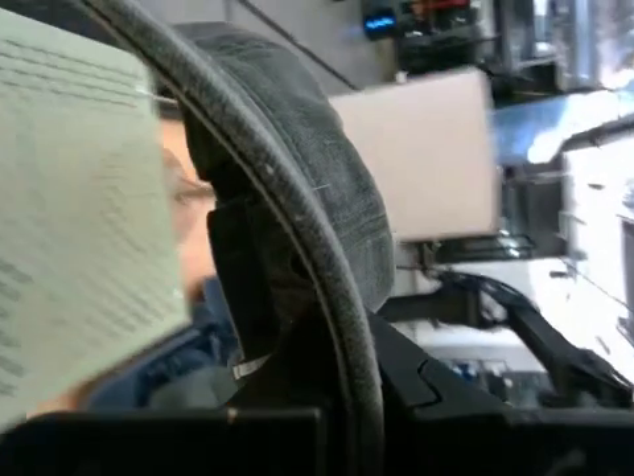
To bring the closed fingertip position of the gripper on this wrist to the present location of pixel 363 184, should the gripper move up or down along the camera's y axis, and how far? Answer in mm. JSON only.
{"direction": "up", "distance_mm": 34}

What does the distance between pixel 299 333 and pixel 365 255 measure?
1.32 inches

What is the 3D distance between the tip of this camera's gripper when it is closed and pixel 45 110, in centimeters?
24.1

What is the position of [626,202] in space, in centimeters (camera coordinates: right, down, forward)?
(296.7, -33.5, 423.6)

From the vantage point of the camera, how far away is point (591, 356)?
0.550 m

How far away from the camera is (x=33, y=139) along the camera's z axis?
0.792ft

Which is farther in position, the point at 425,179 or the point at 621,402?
the point at 621,402

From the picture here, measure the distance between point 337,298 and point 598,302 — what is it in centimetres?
545.8

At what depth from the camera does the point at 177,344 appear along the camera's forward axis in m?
0.540

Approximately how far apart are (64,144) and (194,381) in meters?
0.372

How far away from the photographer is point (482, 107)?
1.287ft

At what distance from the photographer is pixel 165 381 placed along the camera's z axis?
0.528 metres

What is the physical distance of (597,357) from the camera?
0.546 metres

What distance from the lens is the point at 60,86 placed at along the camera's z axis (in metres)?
0.262

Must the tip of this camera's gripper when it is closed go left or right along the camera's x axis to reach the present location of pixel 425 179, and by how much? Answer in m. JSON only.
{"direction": "right", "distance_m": 0.094}

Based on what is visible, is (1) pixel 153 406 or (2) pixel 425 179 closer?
(2) pixel 425 179

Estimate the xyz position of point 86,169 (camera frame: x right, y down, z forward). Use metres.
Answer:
(-0.156, -0.046, 0.281)

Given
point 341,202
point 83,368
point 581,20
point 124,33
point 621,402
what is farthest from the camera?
point 581,20

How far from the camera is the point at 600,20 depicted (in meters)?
3.902

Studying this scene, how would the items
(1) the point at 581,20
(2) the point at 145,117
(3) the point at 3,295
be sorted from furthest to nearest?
1. (1) the point at 581,20
2. (2) the point at 145,117
3. (3) the point at 3,295

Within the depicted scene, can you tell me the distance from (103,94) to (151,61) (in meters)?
0.279

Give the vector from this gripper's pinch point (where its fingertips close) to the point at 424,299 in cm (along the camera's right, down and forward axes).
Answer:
(18.5, 8.9, 65.6)

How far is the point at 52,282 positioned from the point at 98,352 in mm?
59

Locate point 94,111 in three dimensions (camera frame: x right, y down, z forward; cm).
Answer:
(-15.5, -8.8, 29.0)

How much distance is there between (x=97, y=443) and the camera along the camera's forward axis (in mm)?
35

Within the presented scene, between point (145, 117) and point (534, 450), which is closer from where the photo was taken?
point (534, 450)

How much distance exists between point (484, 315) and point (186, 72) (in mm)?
756
